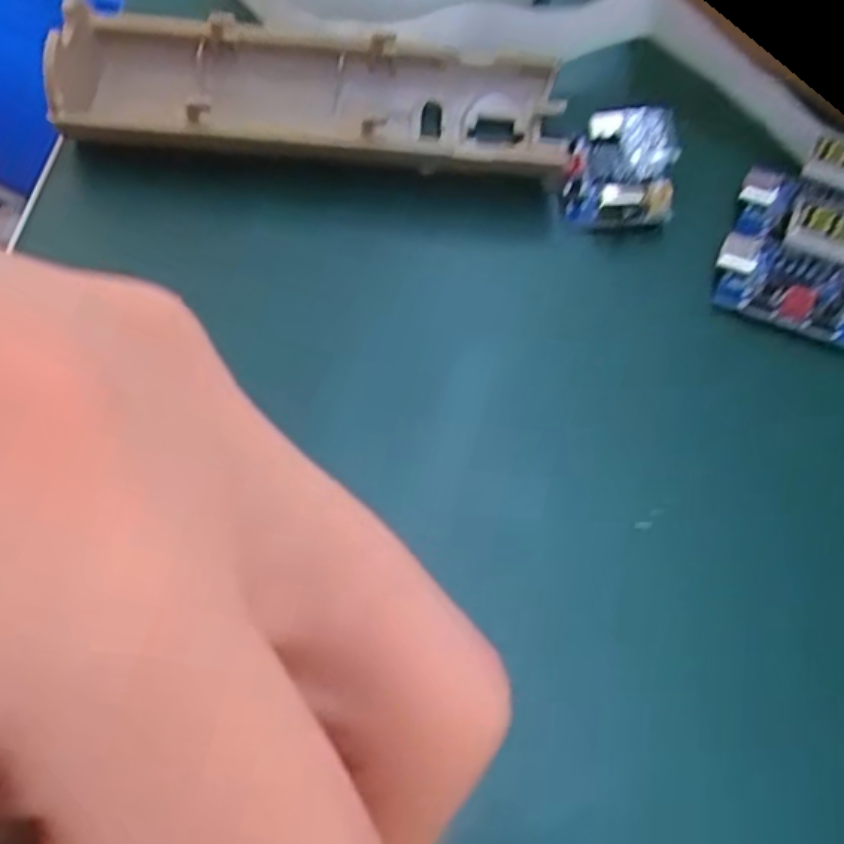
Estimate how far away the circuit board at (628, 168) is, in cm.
18.5
